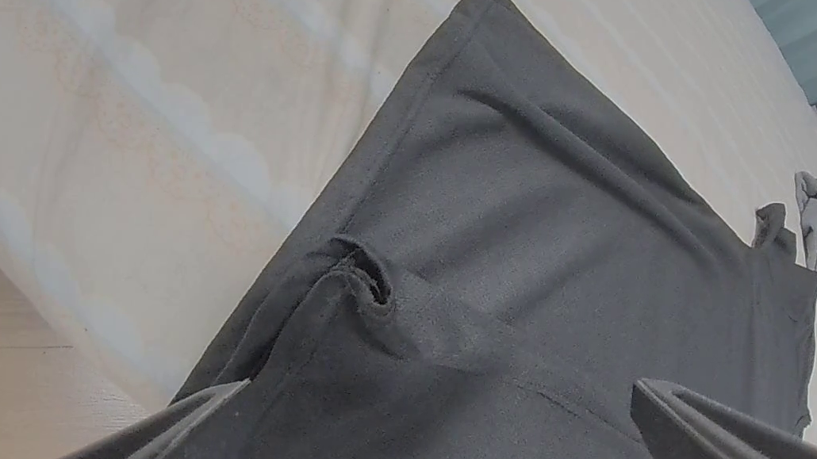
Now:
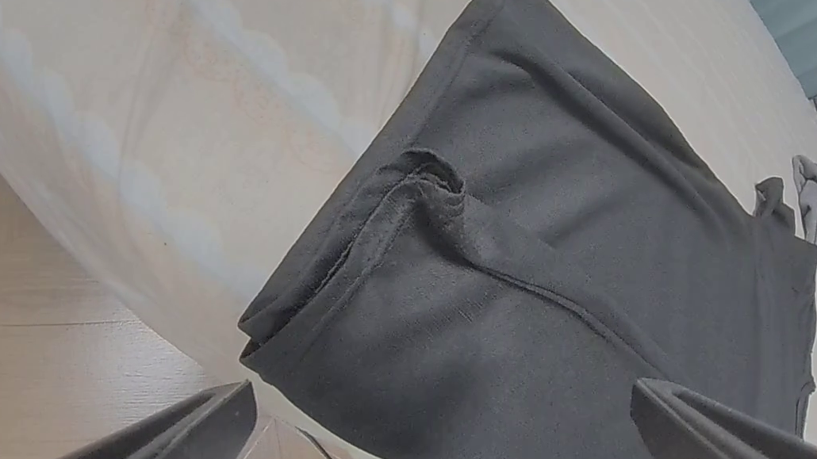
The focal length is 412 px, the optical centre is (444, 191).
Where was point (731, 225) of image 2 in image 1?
[727, 261]
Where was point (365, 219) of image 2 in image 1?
[288, 314]
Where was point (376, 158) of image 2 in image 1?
[305, 238]
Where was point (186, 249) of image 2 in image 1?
[105, 338]
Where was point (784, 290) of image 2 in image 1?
[782, 322]
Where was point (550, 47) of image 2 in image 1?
[529, 80]
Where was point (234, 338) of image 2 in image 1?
hidden
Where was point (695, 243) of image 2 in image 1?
[686, 289]
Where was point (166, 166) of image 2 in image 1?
[78, 250]
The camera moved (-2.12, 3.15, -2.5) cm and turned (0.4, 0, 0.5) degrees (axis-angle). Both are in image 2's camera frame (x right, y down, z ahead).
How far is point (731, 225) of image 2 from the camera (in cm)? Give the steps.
In image 1: (727, 261)
Lens distortion: too large to triangulate
Estimated depth ~ 34.9 cm
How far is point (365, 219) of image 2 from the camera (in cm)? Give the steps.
In image 1: (288, 314)
Lens distortion: too large to triangulate
Estimated depth ~ 16.3 cm
